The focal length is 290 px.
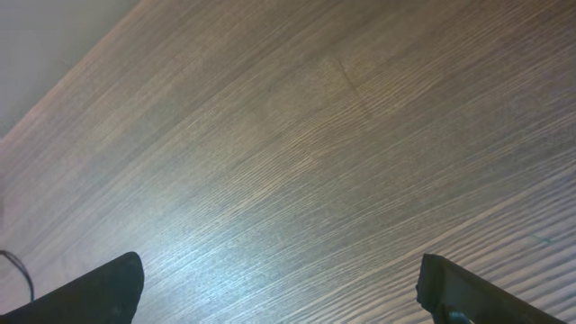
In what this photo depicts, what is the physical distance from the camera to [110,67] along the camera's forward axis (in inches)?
18.06

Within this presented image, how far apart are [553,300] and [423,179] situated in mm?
131

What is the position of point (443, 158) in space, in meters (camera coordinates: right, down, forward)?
(0.147, -0.003, 0.271)

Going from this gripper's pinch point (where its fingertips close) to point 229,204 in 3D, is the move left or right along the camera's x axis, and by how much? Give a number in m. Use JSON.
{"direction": "left", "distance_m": 0.066}

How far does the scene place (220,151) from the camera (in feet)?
1.183

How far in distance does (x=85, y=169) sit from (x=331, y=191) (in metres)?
0.381

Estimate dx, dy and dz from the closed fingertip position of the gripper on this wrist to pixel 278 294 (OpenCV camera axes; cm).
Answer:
(-0.7, 10.6, 21.3)

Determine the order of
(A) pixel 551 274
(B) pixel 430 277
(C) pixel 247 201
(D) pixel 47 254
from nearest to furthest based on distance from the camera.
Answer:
1. (B) pixel 430 277
2. (A) pixel 551 274
3. (C) pixel 247 201
4. (D) pixel 47 254

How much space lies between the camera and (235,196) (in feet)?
1.127

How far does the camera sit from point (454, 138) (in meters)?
0.270

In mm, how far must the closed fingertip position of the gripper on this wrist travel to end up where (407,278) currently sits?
218

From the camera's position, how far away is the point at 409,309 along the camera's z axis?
0.262m

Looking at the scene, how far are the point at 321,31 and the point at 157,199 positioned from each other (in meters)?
0.296

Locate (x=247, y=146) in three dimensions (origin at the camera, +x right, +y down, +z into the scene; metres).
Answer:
(-0.045, -0.018, 0.348)

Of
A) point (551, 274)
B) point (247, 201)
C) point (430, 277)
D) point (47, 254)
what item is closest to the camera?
point (430, 277)

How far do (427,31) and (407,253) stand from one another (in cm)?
22.1

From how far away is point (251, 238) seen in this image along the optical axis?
0.328 m

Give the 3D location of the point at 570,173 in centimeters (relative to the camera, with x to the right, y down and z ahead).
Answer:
(23.2, 1.0, 23.6)

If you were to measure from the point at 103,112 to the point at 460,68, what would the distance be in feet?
1.581

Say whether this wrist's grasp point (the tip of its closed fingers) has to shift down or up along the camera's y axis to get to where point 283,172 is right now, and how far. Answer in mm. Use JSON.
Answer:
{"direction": "up", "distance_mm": 23}

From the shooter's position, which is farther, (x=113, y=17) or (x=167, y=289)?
(x=113, y=17)

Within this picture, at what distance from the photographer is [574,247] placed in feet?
0.749

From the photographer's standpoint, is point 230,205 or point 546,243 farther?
point 230,205

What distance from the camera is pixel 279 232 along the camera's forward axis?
0.317m

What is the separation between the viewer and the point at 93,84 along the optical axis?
0.468 meters

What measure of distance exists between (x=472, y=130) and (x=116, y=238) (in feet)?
1.468

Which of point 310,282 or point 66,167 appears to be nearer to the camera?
point 310,282
